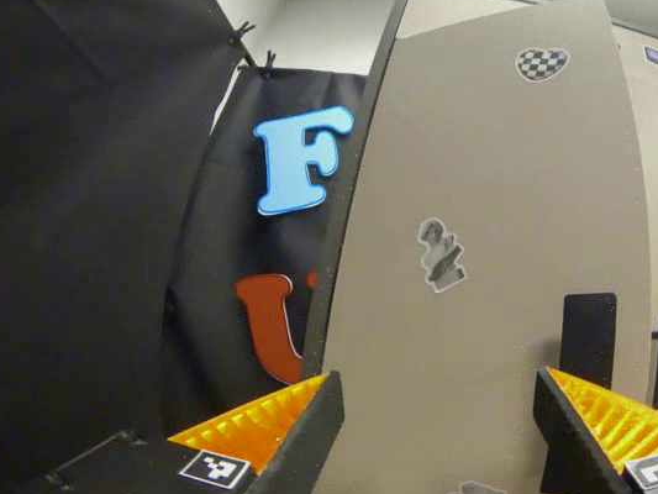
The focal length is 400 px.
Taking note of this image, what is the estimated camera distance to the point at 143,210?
2.317 feet

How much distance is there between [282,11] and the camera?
67.81 inches

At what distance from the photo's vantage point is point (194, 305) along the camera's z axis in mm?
836

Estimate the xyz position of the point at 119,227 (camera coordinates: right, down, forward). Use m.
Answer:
(-0.384, -0.024, 0.644)

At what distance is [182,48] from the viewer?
67.4 cm

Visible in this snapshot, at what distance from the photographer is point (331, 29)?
164.9 centimetres

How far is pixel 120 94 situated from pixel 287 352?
24.78 inches

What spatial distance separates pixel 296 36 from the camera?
166.8cm

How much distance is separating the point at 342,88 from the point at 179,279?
63.1 centimetres

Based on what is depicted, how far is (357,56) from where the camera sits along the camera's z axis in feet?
5.217

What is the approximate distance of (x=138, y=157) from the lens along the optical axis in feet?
2.191

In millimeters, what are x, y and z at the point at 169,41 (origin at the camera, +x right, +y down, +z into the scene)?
(-342, -413, 629)

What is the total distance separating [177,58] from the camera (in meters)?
0.675

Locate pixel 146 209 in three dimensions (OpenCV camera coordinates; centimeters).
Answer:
(-36.0, -6.7, 71.3)
